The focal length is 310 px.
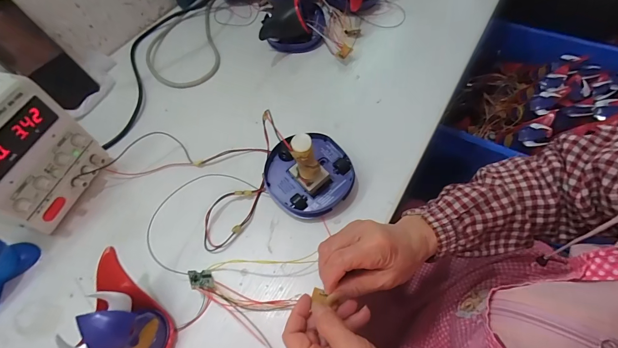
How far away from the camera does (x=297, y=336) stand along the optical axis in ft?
0.904

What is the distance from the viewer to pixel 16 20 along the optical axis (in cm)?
43.9

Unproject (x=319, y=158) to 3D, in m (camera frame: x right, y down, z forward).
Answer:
(0.014, -0.020, 0.402)

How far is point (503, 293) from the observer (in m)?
0.242

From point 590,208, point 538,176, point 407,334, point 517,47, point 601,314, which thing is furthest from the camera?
point 517,47

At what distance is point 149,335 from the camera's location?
11.65 inches

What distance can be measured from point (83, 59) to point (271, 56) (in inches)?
13.14

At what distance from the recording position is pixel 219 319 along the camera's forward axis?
12.73 inches

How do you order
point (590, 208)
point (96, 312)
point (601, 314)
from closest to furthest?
point (601, 314) < point (96, 312) < point (590, 208)

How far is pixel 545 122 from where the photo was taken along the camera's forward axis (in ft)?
1.996

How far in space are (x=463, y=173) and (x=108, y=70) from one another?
69.7cm

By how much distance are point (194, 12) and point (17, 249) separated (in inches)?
20.00

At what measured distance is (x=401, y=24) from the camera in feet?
1.900

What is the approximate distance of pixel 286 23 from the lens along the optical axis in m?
0.511

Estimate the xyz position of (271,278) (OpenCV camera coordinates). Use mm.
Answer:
(-42, 117, 347)

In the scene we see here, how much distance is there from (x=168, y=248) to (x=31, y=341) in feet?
0.520

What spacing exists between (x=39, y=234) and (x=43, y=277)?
0.204 feet

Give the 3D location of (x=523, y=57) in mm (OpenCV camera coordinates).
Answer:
(534, -291, 772)

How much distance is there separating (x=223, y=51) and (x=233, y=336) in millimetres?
458

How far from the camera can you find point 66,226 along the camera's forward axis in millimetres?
400

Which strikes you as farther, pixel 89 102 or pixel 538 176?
pixel 89 102

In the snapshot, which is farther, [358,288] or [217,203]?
[217,203]

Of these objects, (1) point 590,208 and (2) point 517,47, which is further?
(2) point 517,47
